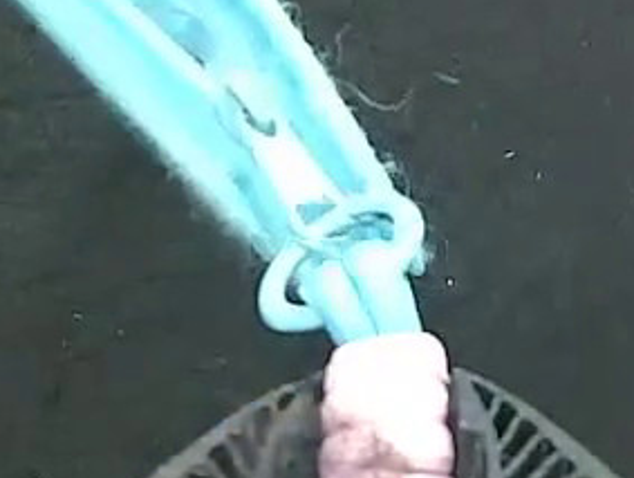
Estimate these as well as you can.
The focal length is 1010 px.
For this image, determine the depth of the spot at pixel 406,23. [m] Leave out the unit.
0.383
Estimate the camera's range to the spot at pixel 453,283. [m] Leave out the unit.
0.341
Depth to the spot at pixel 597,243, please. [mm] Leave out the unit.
357
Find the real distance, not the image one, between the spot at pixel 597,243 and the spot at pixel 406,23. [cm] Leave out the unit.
11.0
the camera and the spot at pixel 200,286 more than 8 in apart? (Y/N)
Y
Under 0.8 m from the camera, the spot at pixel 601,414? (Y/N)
Y
